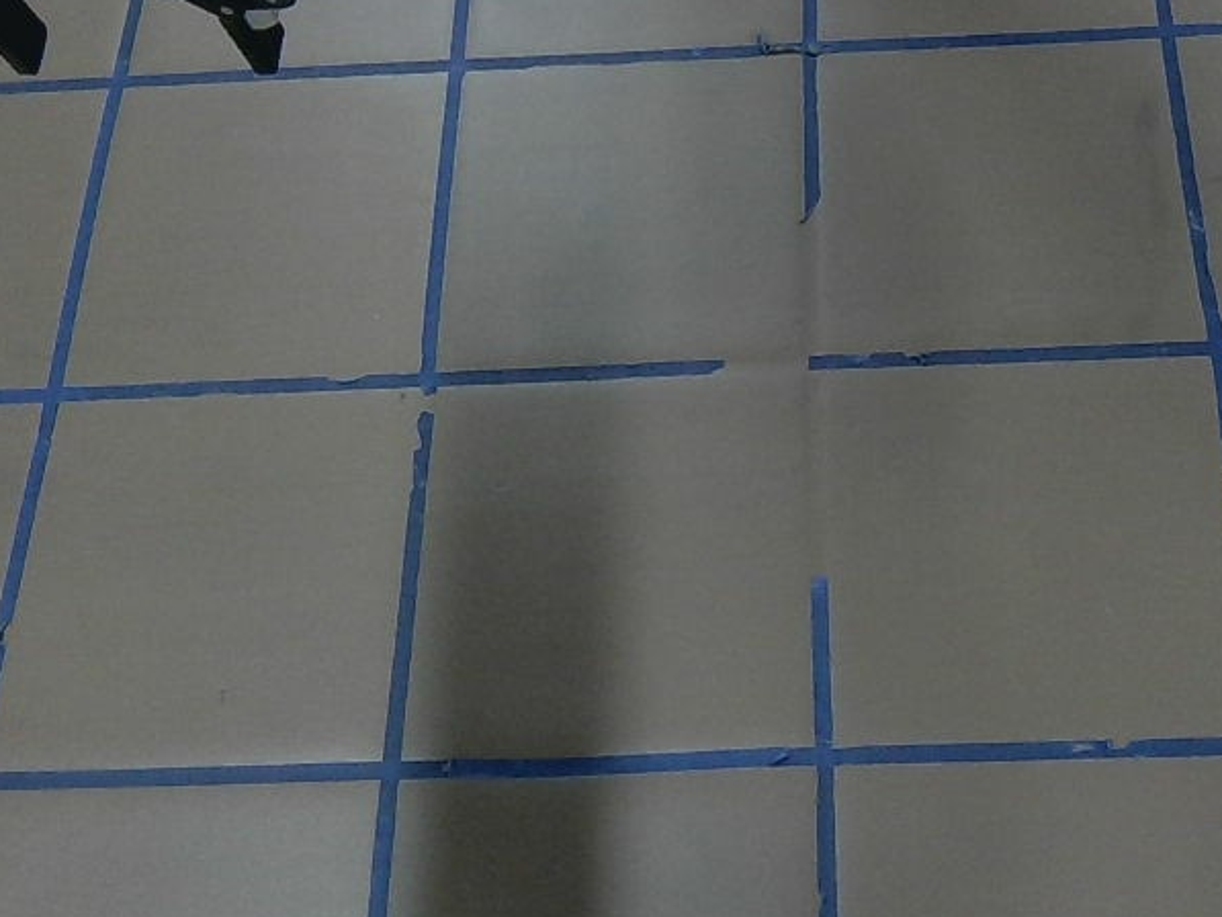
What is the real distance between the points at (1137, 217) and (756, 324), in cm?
25.2
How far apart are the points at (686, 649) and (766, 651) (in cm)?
4.5
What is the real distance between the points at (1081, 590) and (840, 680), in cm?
14.7
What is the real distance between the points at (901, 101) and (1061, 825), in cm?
47.1
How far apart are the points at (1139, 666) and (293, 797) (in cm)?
47.6
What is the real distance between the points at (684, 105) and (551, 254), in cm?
14.0
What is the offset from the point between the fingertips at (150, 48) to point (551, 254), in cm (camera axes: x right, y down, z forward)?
8.8, 4.2, 39.0
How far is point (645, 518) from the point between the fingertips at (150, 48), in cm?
40.3
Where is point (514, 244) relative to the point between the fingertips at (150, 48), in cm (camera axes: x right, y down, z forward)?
6.2, 3.5, 39.8
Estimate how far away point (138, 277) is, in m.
0.942
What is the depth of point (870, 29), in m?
0.986
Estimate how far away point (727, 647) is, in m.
0.812
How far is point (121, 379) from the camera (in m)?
0.904
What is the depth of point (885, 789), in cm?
77.5
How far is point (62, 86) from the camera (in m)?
1.005
